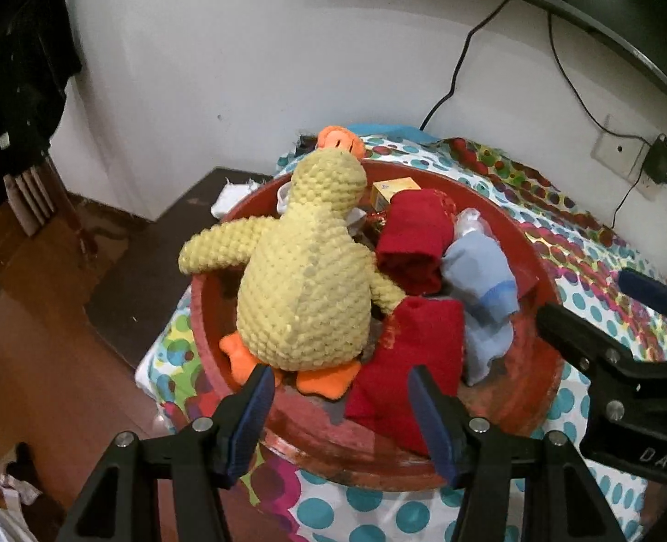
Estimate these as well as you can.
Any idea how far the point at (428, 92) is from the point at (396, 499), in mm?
500 millimeters

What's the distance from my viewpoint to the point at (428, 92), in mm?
363 millimeters

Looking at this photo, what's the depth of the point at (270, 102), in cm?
48.4 centimeters

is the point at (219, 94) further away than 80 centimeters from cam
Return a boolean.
false

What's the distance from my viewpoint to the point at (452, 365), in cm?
15.3 centimeters

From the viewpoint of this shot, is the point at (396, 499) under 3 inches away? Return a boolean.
false

